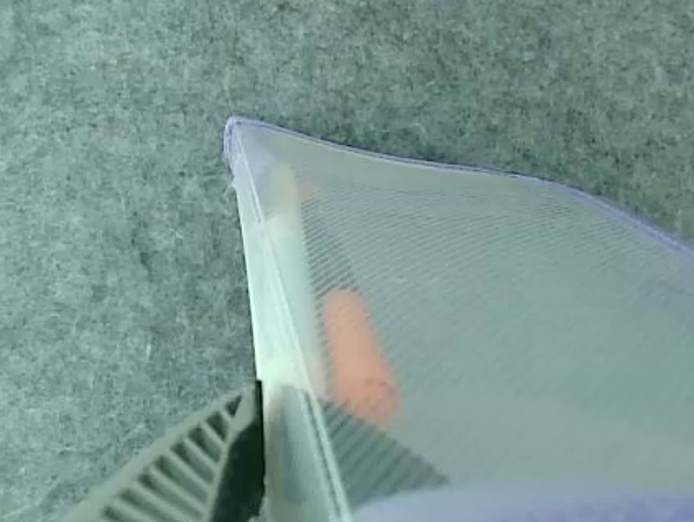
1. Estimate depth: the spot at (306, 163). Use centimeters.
24.6
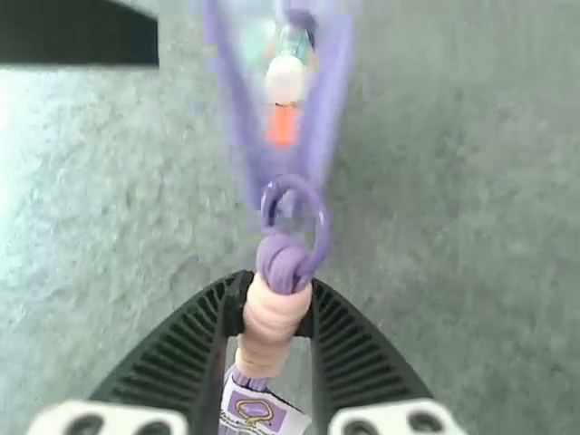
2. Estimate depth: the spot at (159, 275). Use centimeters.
30.3
